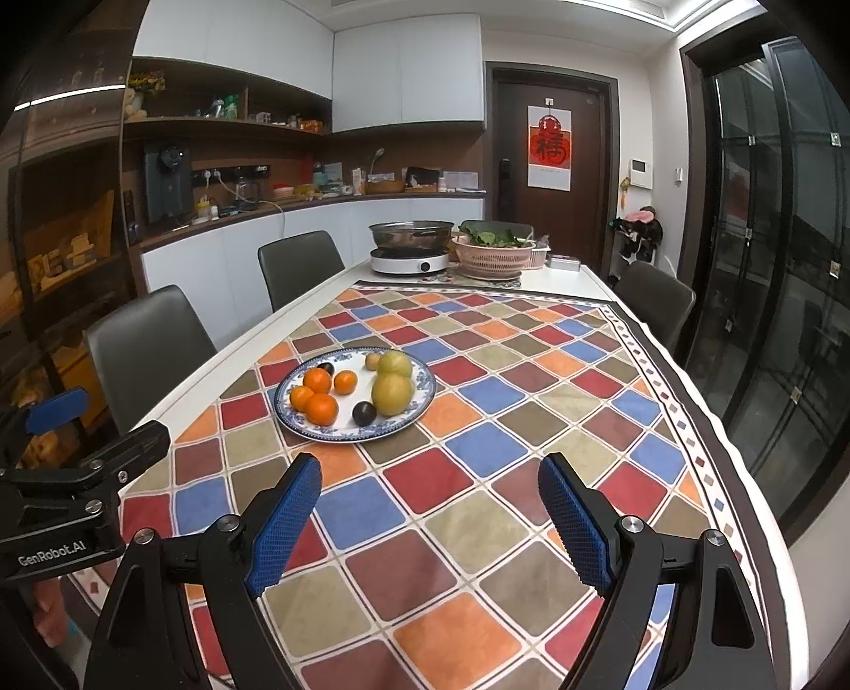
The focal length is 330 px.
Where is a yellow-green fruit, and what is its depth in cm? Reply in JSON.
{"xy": [391, 389], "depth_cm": 37.3}
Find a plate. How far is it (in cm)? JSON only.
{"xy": [343, 430], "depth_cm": 36.8}
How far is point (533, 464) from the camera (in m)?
0.326
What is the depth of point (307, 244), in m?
1.076
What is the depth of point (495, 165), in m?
2.070
